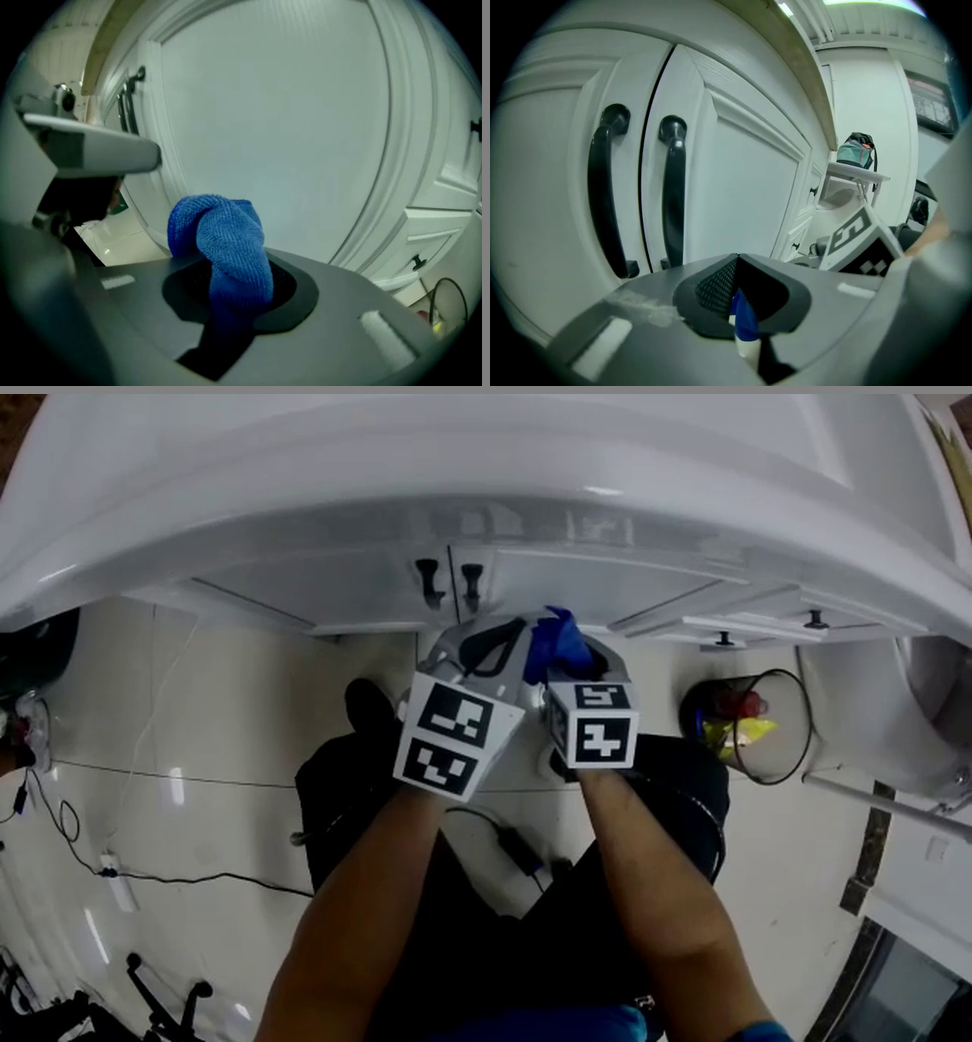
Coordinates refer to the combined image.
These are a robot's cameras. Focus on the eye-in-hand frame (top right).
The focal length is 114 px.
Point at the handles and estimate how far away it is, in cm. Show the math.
Location: (672, 196)
Edges: (661, 190), (684, 191)
Size in the image = sqrt((684 - 661)**2 + (191 - 190)**2) = 23 px
Real size ~ 1.2 cm
Depth = focal length * real size / size in the image = 114 * 1.2 / 23 = 5.9 cm
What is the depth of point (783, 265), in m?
0.076
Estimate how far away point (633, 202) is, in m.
0.060
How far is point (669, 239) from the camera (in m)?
0.060
